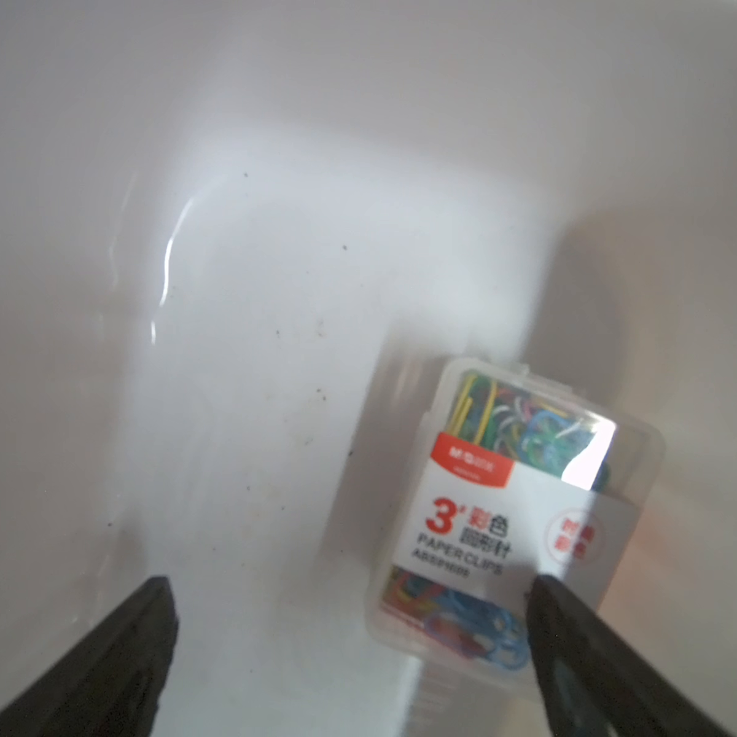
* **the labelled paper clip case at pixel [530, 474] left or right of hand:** Right.
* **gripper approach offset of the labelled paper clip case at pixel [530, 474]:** 0.7 centimeters.
